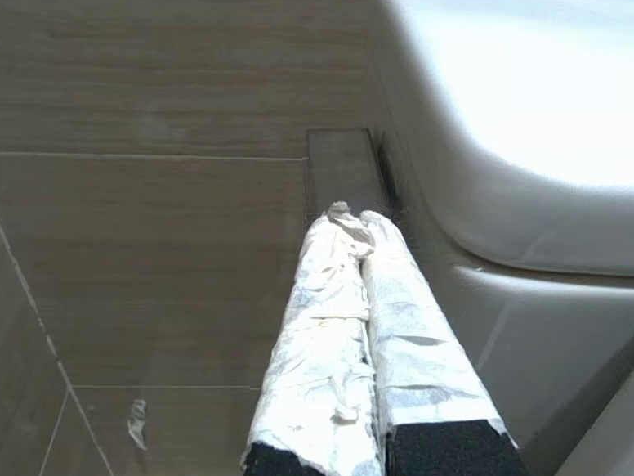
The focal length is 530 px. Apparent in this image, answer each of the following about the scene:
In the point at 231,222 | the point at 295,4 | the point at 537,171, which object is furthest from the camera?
the point at 231,222

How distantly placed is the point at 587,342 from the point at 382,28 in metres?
0.136

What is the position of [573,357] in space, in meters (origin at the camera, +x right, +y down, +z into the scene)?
(0.070, 0.033, 0.145)

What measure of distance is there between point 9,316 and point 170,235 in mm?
170

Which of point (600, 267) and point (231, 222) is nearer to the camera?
point (600, 267)

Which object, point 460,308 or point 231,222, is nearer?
point 460,308

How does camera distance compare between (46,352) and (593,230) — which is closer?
(593,230)

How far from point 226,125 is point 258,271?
0.160 metres

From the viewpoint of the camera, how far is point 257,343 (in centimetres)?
58.9

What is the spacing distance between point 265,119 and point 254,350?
0.289 m

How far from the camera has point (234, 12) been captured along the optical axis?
35.9 centimetres

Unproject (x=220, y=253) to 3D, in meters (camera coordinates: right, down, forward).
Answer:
(-0.091, 0.015, 0.497)

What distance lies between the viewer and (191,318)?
21.86 inches

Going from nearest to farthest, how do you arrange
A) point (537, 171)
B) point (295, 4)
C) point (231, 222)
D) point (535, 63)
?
point (537, 171) → point (535, 63) → point (295, 4) → point (231, 222)

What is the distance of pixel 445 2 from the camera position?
20.2 centimetres

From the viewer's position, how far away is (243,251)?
0.498 m

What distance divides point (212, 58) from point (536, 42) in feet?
0.849

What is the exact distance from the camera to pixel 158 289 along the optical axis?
1.716ft

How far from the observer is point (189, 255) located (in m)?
0.497

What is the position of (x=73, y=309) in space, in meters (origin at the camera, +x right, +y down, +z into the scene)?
(-0.250, 0.073, 0.532)

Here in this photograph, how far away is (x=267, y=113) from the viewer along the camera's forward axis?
0.409 metres

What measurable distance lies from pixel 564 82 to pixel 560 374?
0.271 ft

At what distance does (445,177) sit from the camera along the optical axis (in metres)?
0.140
